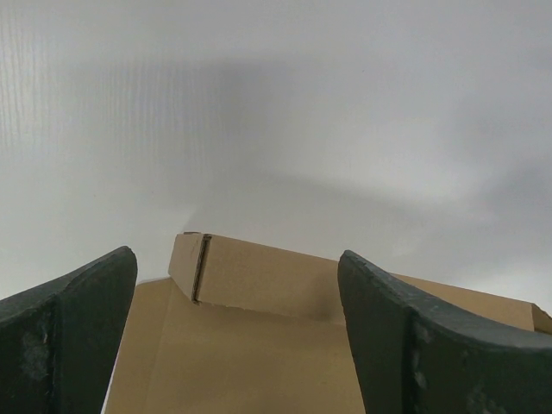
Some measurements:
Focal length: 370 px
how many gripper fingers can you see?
There are two gripper fingers in view.
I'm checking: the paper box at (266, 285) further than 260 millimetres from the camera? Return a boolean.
False
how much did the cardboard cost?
can't tell from a photo
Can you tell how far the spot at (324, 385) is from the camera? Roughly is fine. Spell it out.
Three hundred twenty-eight millimetres.
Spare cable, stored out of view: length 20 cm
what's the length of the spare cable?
20 cm
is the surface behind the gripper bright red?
no, it's pale grey
